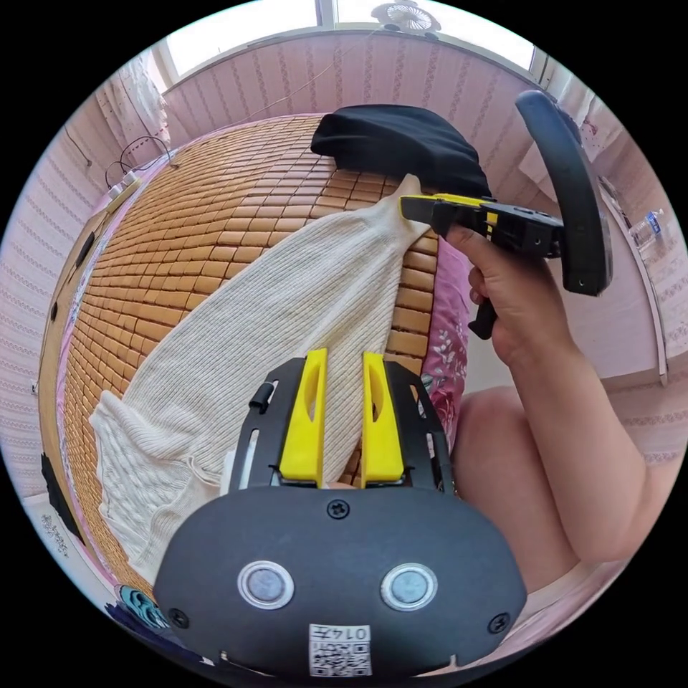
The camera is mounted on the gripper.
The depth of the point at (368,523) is 1.6 in.
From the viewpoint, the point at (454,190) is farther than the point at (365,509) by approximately 8.3 in.
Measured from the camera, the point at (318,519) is 1.7 in away.
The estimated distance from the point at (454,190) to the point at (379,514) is 16.7 in.
